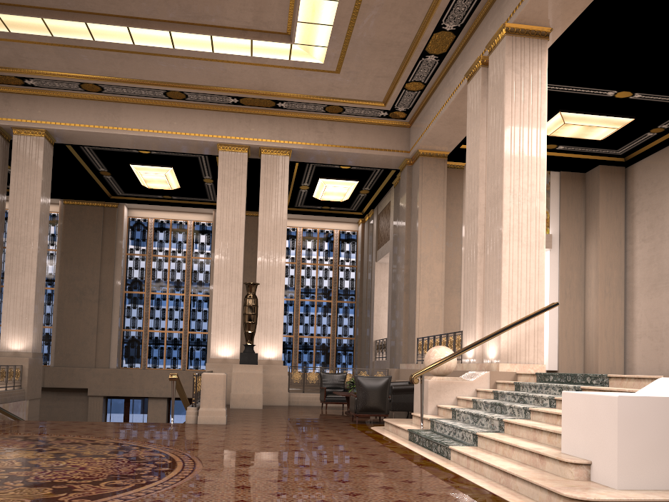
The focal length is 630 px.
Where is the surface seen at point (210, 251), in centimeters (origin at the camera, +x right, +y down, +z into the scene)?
(-446, 4, 2282)

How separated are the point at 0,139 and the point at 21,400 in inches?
245

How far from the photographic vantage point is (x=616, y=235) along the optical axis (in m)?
16.2

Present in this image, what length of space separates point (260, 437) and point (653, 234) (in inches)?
454

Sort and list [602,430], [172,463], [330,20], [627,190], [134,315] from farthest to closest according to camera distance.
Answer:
[134,315], [627,190], [330,20], [172,463], [602,430]

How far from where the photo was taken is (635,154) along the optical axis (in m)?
16.0

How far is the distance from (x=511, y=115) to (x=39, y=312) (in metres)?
11.6

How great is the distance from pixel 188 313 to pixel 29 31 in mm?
11341

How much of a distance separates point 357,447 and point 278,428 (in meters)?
2.36

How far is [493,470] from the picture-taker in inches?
209

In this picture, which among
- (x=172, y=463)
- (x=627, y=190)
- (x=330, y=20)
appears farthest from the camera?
(x=627, y=190)

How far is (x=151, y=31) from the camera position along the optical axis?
12799 millimetres

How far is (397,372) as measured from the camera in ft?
50.2

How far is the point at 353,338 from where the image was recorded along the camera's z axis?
2292 cm

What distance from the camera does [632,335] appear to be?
1556 centimetres

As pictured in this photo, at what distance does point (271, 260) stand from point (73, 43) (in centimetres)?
616

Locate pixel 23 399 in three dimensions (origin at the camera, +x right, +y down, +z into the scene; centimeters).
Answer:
(-700, 332, 1391)

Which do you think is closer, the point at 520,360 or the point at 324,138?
the point at 520,360

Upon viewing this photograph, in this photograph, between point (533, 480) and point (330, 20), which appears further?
point (330, 20)

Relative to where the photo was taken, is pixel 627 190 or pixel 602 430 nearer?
pixel 602 430

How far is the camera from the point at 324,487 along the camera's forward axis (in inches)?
189

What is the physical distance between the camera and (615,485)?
14.1 feet

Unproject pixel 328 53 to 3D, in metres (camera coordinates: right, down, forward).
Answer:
(-0.11, -3.97, 13.38)
